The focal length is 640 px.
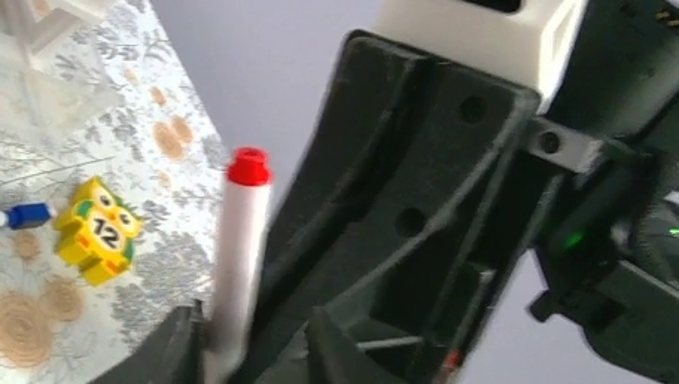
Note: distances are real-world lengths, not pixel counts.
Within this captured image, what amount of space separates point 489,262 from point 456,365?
34 mm

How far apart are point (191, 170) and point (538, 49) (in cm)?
45.5

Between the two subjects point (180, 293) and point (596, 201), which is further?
point (180, 293)

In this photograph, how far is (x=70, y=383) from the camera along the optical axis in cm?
34.2

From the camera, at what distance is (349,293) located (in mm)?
163

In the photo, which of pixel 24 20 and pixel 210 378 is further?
pixel 24 20

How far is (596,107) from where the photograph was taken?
0.773ft

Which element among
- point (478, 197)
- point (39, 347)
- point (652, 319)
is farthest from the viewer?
point (39, 347)

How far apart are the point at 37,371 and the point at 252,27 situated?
507mm

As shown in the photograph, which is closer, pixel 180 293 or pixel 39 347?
pixel 39 347

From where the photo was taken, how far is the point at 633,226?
0.838 ft

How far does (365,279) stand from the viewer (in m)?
0.164

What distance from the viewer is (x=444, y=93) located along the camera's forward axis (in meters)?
0.176

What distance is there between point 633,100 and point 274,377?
0.162m

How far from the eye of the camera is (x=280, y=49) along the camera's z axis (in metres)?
0.735

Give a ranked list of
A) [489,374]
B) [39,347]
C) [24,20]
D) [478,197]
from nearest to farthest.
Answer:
[478,197] < [39,347] < [24,20] < [489,374]

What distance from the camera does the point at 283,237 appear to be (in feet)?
0.565

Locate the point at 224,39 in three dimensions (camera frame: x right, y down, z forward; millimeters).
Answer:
(-136, -177, 748)

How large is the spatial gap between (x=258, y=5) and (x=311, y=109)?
13.3cm

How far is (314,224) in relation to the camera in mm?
173

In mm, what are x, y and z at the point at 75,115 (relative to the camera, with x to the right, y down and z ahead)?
(-193, -56, 451)

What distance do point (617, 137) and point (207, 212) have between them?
410 mm

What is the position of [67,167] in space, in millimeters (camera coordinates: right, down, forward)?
(-191, -18, 432)
